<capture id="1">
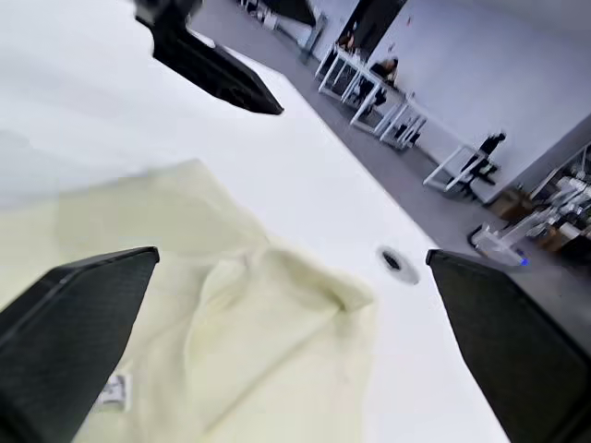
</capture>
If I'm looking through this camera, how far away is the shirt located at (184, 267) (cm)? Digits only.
18.4
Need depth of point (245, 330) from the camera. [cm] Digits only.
17.5
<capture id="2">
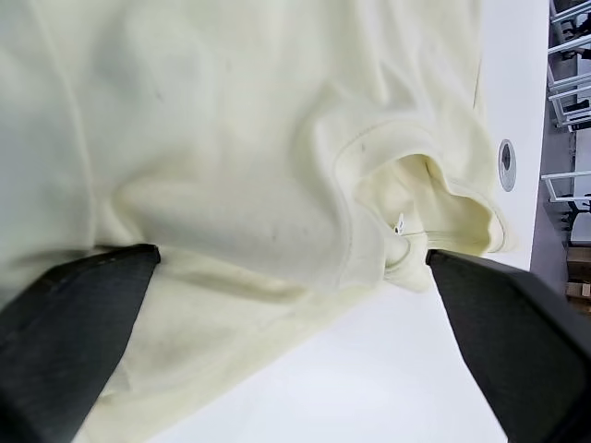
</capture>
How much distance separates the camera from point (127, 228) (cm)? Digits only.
8.2
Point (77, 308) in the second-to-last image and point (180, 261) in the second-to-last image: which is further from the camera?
point (180, 261) in the second-to-last image
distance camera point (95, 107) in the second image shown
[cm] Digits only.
7.2
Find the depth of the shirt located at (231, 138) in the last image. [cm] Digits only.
9.3
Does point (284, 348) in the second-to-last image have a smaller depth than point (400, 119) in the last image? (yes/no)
no
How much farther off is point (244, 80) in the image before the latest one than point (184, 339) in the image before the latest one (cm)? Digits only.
2.6
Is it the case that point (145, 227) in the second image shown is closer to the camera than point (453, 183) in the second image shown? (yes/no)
yes
